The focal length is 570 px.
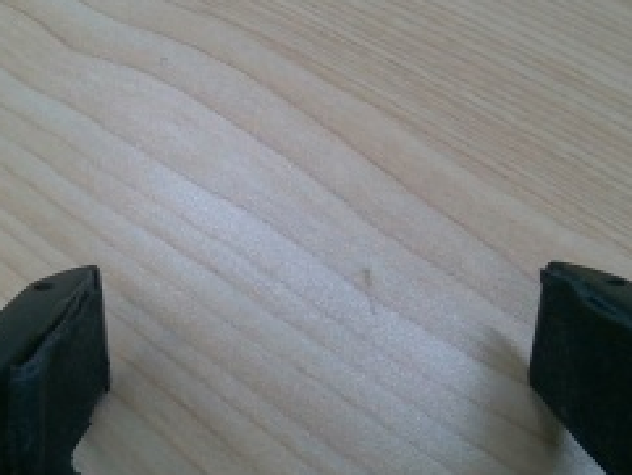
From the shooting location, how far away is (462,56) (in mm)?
148

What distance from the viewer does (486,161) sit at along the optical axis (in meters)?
0.131

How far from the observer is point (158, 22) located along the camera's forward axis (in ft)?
0.484

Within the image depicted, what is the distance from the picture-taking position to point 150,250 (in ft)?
0.369

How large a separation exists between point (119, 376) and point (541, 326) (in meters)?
0.071

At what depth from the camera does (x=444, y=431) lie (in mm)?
99

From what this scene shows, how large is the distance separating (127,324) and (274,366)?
29mm

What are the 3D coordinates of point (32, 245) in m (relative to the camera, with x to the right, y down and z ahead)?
(-0.058, 0.002, 0.111)

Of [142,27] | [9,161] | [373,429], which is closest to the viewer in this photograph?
[373,429]

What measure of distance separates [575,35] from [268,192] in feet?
0.308

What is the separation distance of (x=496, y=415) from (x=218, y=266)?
58mm

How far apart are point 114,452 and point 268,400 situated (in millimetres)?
28

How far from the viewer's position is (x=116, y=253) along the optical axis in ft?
0.367

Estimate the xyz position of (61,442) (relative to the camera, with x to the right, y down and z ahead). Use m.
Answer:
(-0.029, 0.024, 0.063)

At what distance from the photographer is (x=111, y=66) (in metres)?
0.138

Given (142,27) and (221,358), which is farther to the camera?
(142,27)

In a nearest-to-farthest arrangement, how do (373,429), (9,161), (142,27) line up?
(373,429) → (9,161) → (142,27)

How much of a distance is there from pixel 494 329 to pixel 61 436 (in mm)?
79

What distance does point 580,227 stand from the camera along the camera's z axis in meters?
0.123

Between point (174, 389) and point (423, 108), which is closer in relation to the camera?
point (174, 389)

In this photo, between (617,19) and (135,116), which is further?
(617,19)

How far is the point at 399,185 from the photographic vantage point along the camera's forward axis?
0.125 m

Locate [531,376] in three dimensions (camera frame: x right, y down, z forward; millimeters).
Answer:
(38, 25, 104)
